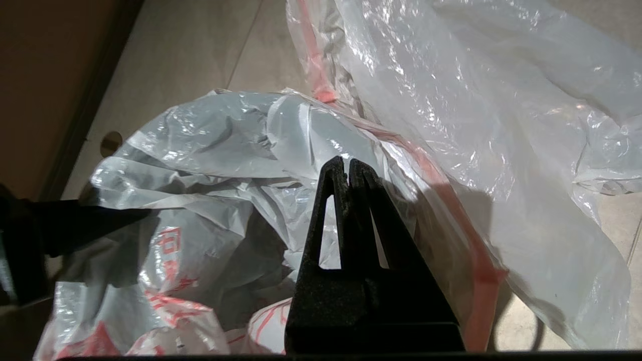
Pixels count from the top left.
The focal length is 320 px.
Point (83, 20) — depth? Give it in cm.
62.2 centimeters.
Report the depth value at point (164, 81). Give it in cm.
62.8 centimeters.
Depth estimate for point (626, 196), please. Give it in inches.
13.7 inches.
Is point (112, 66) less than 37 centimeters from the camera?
No.
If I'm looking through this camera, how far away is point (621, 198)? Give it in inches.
13.7 inches.
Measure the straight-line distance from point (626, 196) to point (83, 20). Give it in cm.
90.2 centimeters.
